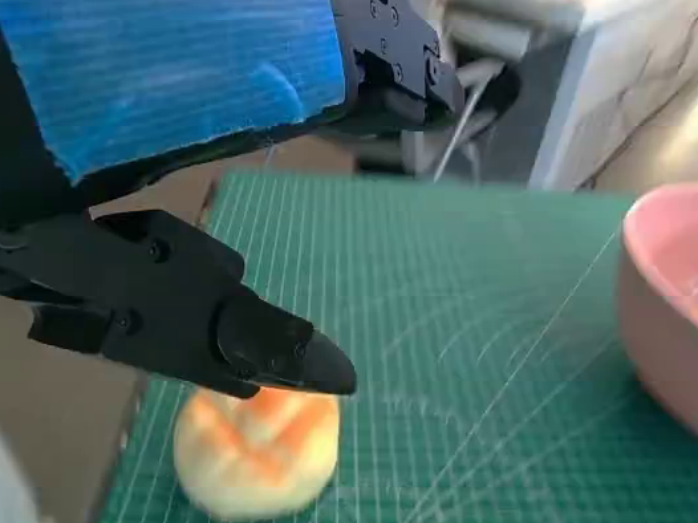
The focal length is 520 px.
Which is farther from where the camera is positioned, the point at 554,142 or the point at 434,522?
the point at 554,142

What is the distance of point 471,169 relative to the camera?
1.119 metres

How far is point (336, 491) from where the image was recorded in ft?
0.816

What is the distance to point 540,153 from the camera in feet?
3.683

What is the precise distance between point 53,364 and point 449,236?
0.298 metres

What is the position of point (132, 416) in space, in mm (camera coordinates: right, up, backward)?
(-112, -80, -270)

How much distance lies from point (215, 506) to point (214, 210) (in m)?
0.273

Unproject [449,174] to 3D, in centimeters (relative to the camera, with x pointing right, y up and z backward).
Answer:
(20.3, 17.6, -105.0)

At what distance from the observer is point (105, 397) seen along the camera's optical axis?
0.277 m

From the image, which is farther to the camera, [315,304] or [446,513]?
[315,304]

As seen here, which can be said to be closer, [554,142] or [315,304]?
[315,304]

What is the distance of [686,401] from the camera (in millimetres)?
239

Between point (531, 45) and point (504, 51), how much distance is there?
0.052 metres

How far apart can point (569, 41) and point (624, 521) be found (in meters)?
0.945

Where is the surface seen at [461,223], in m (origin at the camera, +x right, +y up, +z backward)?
(0.098, 0.033, -0.455)

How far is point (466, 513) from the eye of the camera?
0.247 meters

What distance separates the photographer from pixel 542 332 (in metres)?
0.353

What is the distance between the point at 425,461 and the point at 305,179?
0.297 m

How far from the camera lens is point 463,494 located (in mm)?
254

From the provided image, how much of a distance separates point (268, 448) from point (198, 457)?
29 mm

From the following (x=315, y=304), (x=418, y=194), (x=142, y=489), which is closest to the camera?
(x=142, y=489)

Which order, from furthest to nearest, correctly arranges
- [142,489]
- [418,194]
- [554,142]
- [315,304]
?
[554,142] > [418,194] > [315,304] > [142,489]

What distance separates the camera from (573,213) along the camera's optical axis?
48.8 cm
